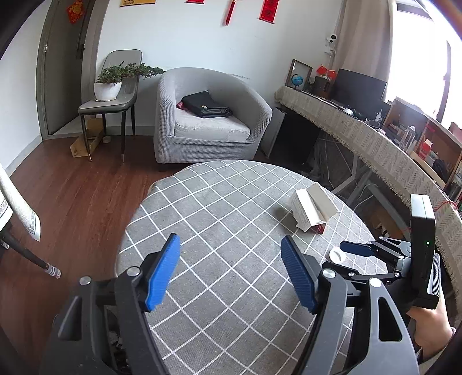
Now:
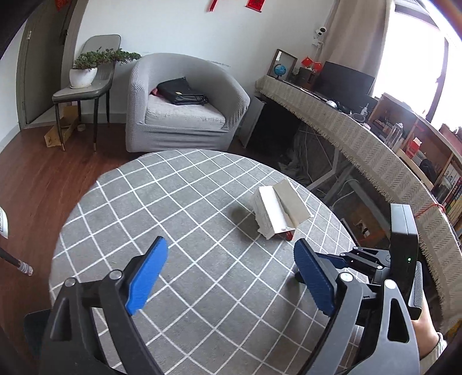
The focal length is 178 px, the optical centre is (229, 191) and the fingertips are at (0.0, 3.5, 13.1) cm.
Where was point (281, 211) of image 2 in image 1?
[314, 208]
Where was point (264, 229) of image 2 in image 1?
[302, 224]
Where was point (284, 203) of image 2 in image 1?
[316, 202]
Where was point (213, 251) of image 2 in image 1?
[264, 241]
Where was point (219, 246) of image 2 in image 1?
[268, 238]
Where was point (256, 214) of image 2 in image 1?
[294, 212]
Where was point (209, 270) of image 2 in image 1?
[263, 256]
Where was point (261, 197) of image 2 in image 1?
[298, 198]
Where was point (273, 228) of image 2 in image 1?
[310, 222]
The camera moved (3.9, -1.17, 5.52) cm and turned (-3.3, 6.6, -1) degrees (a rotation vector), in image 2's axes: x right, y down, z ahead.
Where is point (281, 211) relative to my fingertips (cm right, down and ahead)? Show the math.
Match in image 1: (314, 208)
Lens distortion: too large to triangulate
Depth by eye ≈ 23.1 cm
Right of the camera ≈ 6.9 cm
Down from the camera ≈ 2.7 cm
From the fingertips = (right, down, depth) - fingertips = (6.9, 2.7, 23.1) - (0.0, 3.5, 13.1) = (6.9, -0.8, 10.0) cm
Would closing now pinch that exact spot? no
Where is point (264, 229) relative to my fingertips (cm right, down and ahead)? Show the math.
Match in image 1: (302, 224)
Lens distortion: too large to triangulate
Depth by eye ≈ 23.1 cm
Right of the camera ≈ 4.7 cm
Down from the camera ≈ 5.1 cm
From the fingertips = (right, down, depth) - fingertips = (4.7, 5.1, 23.1) - (0.0, 3.5, 13.1) = (4.7, 1.6, 10.0) cm
Would closing now pinch that exact spot? no
